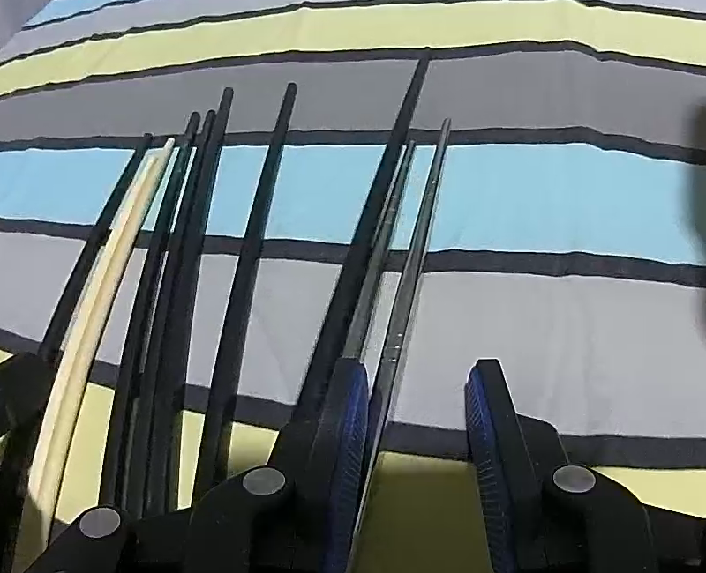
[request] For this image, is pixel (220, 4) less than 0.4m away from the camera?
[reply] Yes.
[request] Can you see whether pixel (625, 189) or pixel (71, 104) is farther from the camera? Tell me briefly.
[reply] Probably pixel (71, 104).
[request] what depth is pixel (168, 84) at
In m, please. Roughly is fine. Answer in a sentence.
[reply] That's 0.24m.
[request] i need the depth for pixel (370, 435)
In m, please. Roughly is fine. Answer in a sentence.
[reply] The depth is 0.13m.
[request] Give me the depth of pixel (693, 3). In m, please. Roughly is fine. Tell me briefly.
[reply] About 0.20m from the camera.
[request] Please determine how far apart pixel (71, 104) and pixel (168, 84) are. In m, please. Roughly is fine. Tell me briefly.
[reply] roughly 0.07m
